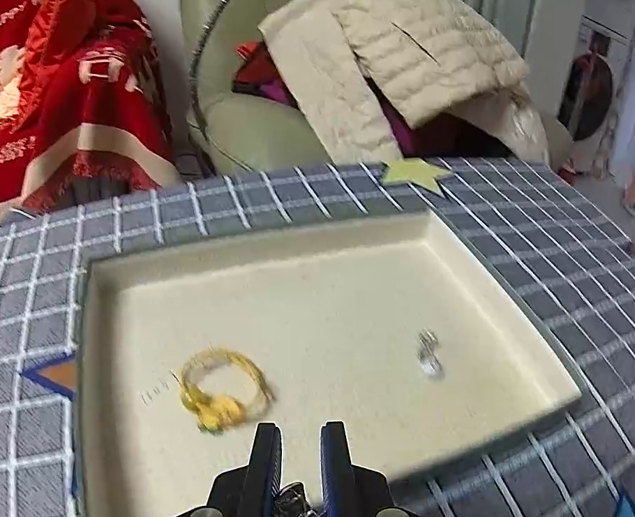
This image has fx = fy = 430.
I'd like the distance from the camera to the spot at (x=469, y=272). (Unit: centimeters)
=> 33.6 centimeters
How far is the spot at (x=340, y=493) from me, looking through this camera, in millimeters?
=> 82 millimeters
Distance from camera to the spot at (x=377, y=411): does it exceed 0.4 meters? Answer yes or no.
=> No
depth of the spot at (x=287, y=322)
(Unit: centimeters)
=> 29.4 centimeters
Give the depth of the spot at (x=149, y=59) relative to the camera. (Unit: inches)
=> 50.4 inches
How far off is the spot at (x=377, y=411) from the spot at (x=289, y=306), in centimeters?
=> 10.3 centimeters
